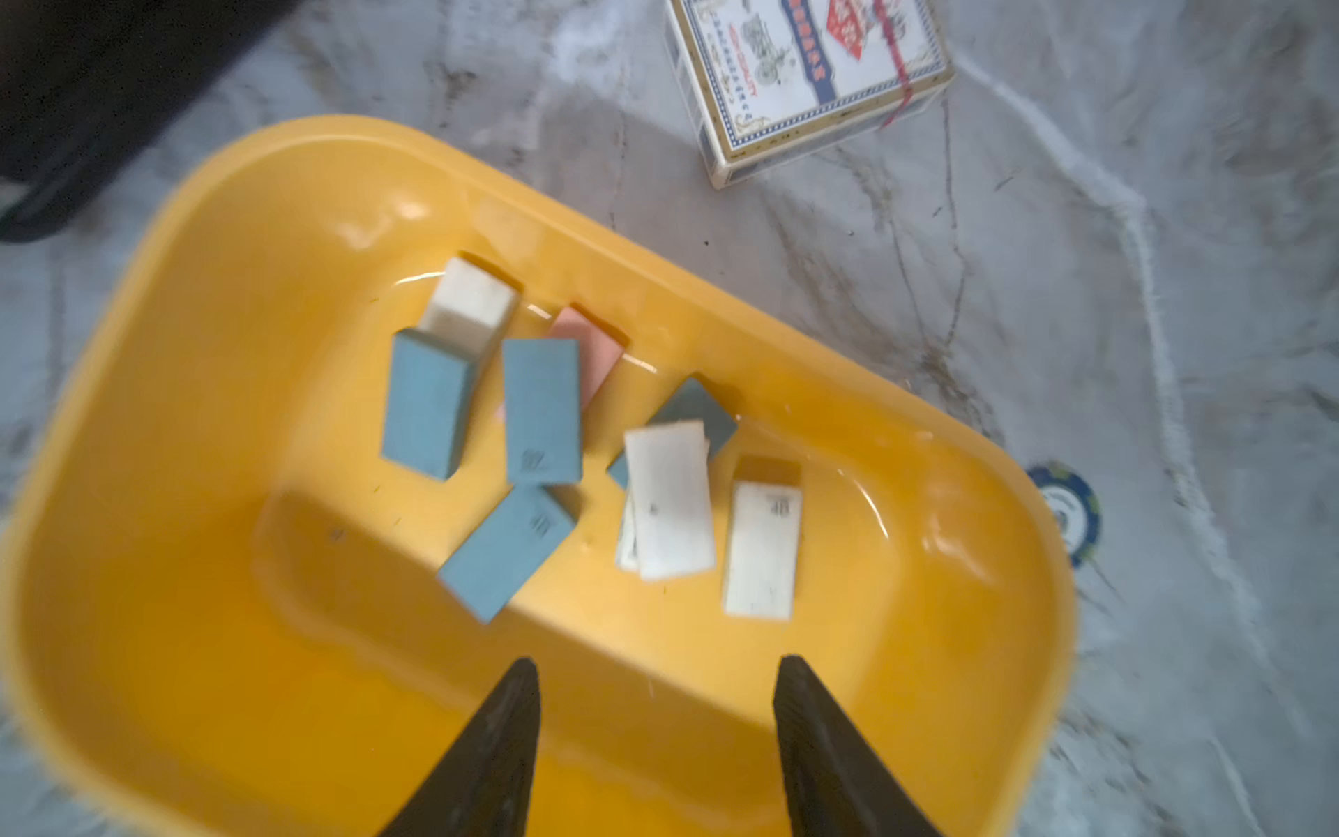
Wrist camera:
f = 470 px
Check this for me: is the blue-grey eraser at (518,536) wider than 38mm? True or false? False.
In the picture, would the white eraser at (764,515) be moved right or left to get to the blue-grey eraser at (518,536)? left
Is the white eraser at (764,515) under 10mm across? True or false? False.
